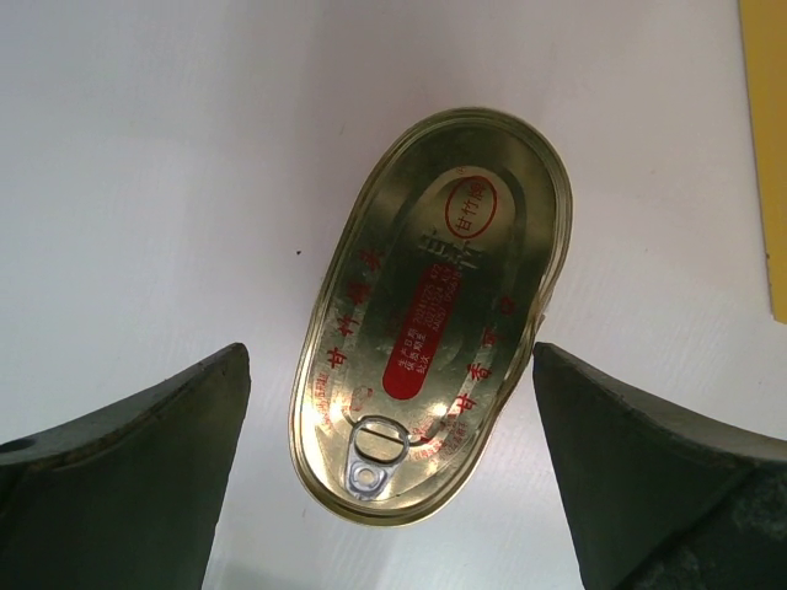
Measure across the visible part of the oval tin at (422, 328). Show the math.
Actual size: about 14.6 cm
Opposite edges: (351, 519), (503, 113)
Apparent size = sqrt((503 - 351)^2 + (519 - 113)^2) = 434 px
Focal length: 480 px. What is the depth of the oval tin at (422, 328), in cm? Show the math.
Distance = focal length * actual size / apparent size = 480 * 14.6 / 434 = 16.1 cm
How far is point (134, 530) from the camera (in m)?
0.08
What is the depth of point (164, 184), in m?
0.23
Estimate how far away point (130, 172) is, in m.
0.23
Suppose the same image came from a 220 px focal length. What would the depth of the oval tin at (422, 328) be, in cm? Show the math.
Distance = focal length * actual size / apparent size = 220 * 14.6 / 434 = 7.4 cm
